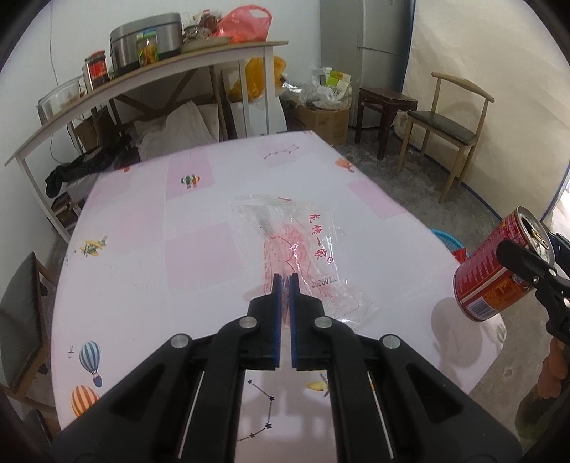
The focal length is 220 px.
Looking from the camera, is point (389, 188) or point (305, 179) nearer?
point (305, 179)

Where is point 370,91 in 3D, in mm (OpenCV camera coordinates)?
(552, -894, 1168)

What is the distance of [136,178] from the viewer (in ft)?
1.382

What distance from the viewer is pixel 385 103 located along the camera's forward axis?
1104 millimetres

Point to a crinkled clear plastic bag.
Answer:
(302,246)

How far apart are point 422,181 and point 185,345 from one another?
1512 millimetres

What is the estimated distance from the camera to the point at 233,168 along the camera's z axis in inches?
16.13

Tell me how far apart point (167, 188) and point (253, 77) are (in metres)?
1.383

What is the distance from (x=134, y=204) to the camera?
349 millimetres

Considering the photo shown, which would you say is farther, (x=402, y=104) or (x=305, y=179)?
(x=402, y=104)

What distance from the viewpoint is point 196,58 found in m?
0.483

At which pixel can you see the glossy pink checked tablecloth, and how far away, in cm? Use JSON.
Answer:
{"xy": [142, 214], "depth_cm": 32.8}

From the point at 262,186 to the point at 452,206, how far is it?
1246 millimetres

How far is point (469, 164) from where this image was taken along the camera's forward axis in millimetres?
1011

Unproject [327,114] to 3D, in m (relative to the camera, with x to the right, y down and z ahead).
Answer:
(0.272, -0.751, 1.312)

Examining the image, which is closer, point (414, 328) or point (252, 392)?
point (252, 392)

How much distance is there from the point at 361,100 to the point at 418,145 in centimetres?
61.2

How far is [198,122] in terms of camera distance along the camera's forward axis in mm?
1104

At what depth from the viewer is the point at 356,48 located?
1232 mm
